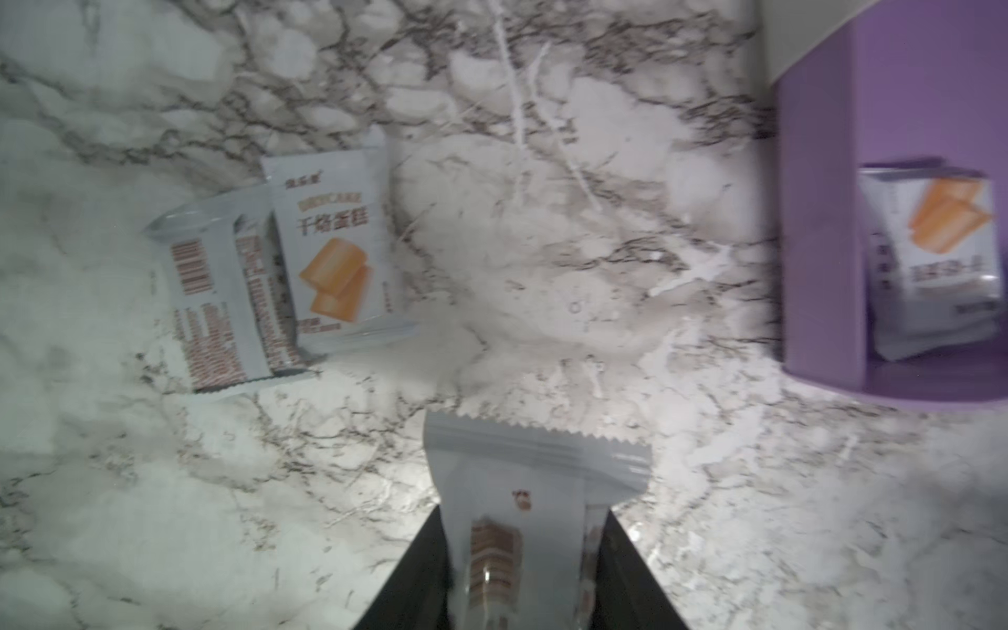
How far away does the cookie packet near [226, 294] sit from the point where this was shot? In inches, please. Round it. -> around 6 in
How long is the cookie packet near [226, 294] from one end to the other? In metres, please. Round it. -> around 0.07 m
